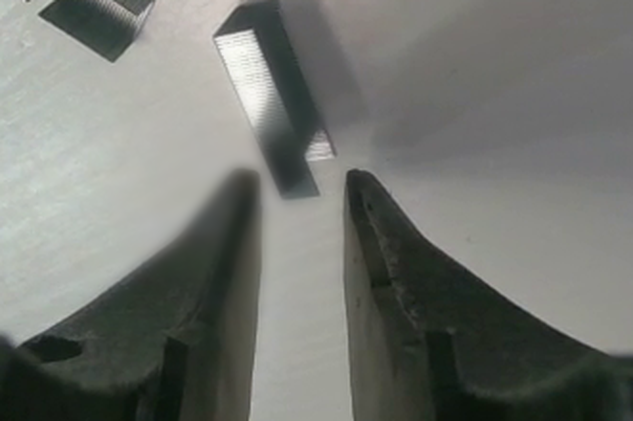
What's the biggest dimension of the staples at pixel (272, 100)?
About 3.8 cm.
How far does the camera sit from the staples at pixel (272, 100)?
It's 14.7 cm away.
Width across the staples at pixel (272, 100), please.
About 1.2 cm.
